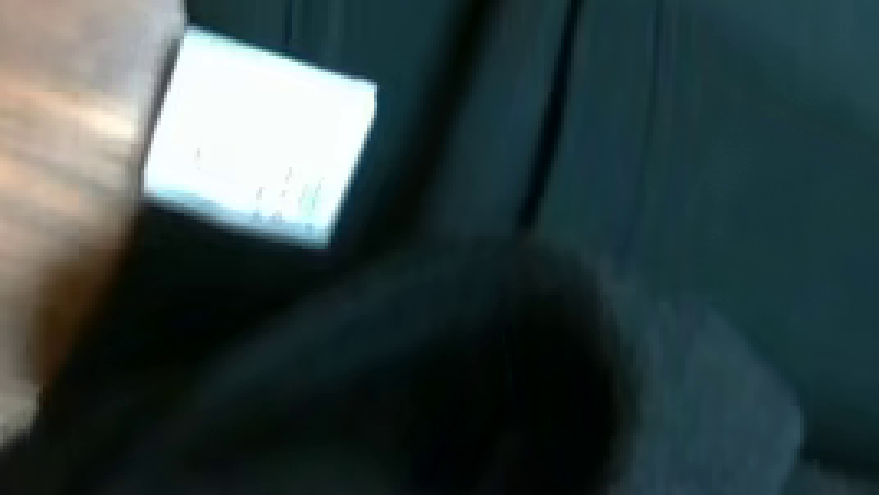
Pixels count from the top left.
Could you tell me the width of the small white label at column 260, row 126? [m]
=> My estimate is 0.033 metres.
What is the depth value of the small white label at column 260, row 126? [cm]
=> Estimated at 18.2 centimetres.
